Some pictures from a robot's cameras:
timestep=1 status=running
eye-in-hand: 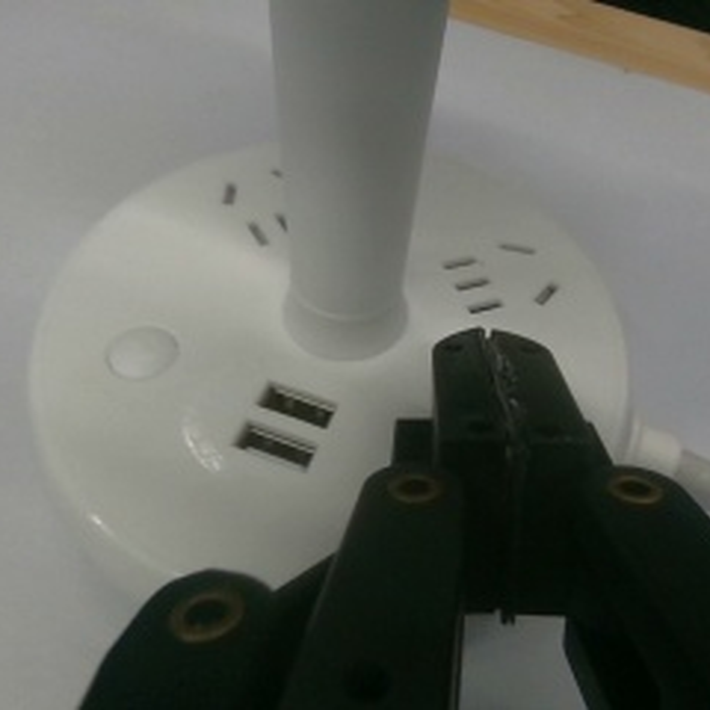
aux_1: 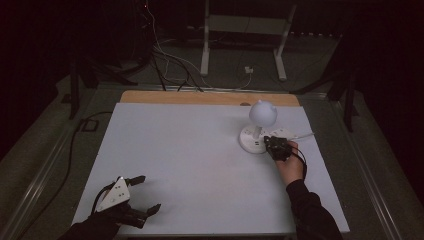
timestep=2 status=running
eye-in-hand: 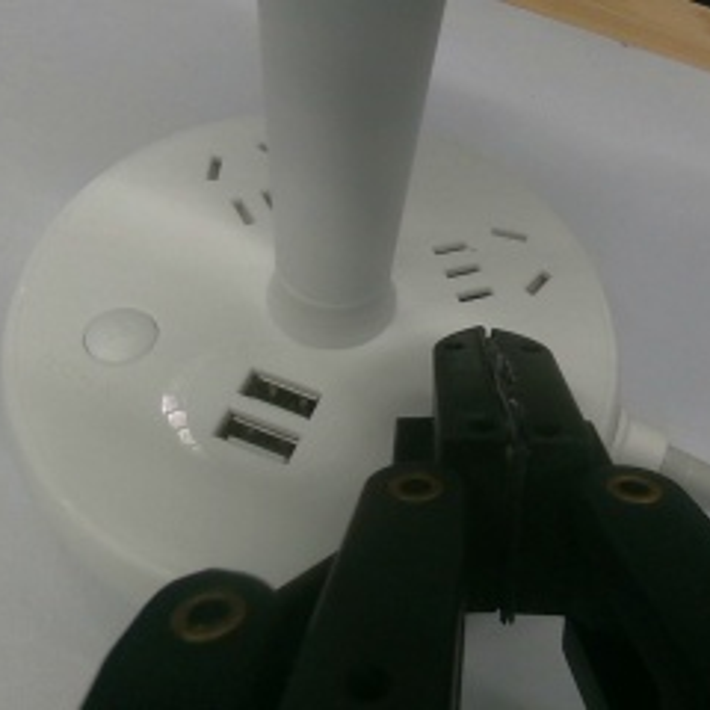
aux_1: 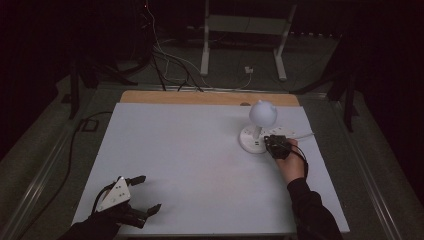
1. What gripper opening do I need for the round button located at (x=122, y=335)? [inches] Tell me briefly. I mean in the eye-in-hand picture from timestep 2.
About 0.5 in across.
